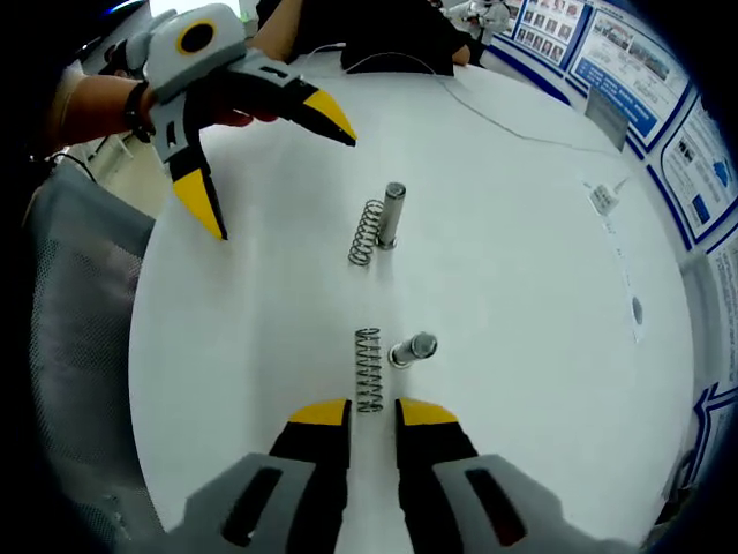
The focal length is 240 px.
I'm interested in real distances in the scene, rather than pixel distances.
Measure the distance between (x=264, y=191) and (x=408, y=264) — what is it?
0.144 metres

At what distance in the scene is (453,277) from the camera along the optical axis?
17.5cm

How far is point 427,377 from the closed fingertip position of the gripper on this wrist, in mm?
38

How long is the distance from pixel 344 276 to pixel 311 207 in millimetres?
69

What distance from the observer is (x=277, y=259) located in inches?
6.69

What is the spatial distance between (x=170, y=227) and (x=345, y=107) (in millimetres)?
254

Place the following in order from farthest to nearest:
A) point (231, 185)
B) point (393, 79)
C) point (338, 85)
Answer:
point (393, 79) > point (338, 85) > point (231, 185)

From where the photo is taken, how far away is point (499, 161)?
0.237 m

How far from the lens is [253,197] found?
0.624 ft

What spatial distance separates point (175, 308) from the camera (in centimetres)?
14.9

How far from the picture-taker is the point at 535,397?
0.143 meters

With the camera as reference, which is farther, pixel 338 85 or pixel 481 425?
pixel 338 85

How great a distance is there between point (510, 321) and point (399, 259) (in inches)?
3.88

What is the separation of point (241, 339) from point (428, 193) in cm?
19.2

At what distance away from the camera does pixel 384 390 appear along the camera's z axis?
142 millimetres

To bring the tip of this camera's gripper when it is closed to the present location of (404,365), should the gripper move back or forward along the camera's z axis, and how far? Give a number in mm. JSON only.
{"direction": "forward", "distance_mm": 21}

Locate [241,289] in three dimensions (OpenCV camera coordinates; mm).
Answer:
(-96, 3, 159)

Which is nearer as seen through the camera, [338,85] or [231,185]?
[231,185]

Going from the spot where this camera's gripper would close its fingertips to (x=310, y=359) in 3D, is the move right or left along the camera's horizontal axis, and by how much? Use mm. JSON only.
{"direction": "left", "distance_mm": 44}

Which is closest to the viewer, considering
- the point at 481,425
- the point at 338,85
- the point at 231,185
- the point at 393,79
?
the point at 481,425

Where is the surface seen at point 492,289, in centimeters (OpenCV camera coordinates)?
(9.3, 0.3, 17.4)

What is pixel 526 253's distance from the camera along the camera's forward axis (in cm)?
18.9

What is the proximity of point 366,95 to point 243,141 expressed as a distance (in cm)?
18.4

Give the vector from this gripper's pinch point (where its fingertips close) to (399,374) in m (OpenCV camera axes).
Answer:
(0.012, -0.005, 0.021)

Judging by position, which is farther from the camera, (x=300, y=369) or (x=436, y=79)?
(x=436, y=79)

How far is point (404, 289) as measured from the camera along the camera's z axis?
6.62 inches

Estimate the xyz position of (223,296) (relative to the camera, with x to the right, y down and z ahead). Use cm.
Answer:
(-11.2, 0.8, 15.6)
